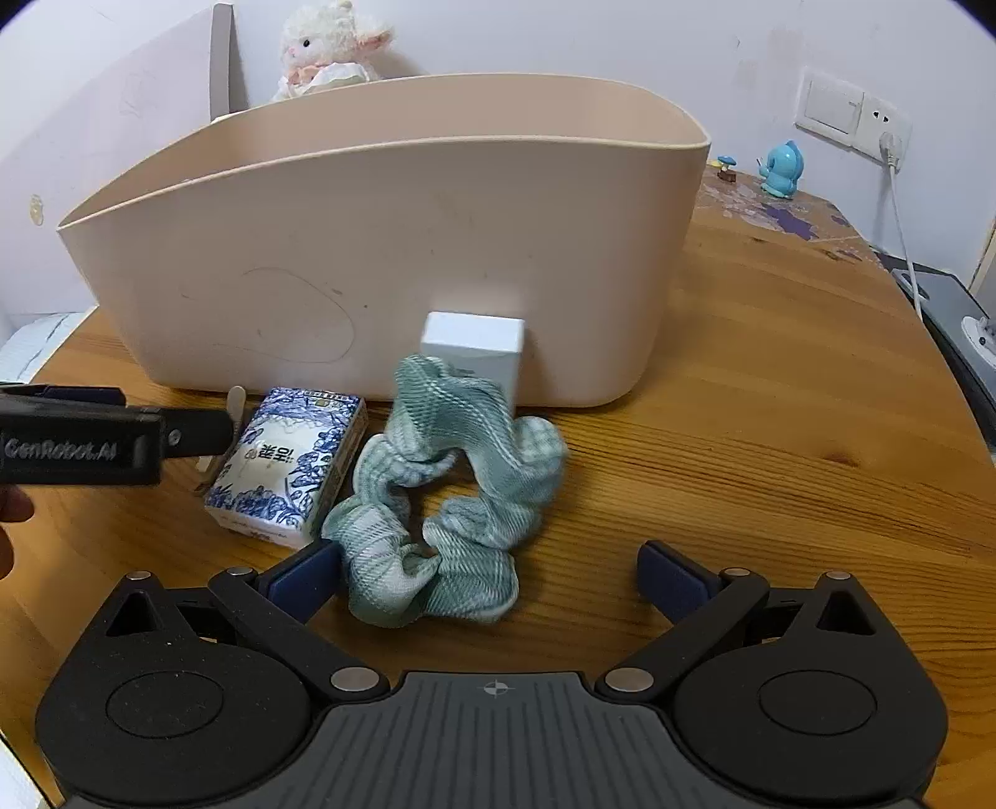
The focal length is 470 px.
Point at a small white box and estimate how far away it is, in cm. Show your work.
Position in the image: (475, 343)
Endpoints: (420, 351), (519, 364)
Span in pixels = √((519 − 420)² + (364 − 351)²) = 100 px
Actual span ≈ 3.2 cm
Distance from the camera = focal length × actual span / span in pixels = 470 × 3.2 / 100 = 15.0 cm
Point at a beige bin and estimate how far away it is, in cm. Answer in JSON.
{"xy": [292, 243], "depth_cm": 13.1}
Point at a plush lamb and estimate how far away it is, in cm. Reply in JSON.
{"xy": [337, 63], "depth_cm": 39.3}
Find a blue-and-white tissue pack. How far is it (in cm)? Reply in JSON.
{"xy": [274, 490], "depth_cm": 15.5}
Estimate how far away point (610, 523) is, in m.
0.172
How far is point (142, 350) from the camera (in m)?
0.192
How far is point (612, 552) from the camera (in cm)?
16.3
